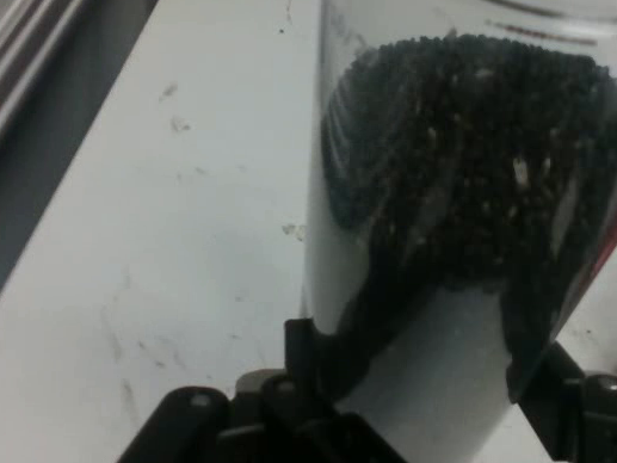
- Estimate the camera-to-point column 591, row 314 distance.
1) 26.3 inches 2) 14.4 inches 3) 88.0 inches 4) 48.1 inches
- 2
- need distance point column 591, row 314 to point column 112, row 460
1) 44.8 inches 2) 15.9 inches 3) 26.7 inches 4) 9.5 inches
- 4
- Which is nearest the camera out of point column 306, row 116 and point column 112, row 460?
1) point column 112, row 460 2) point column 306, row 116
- 1
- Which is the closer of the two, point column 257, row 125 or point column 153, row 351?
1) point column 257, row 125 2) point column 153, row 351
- 2
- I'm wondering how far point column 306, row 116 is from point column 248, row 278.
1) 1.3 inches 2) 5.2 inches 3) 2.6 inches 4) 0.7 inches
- 2
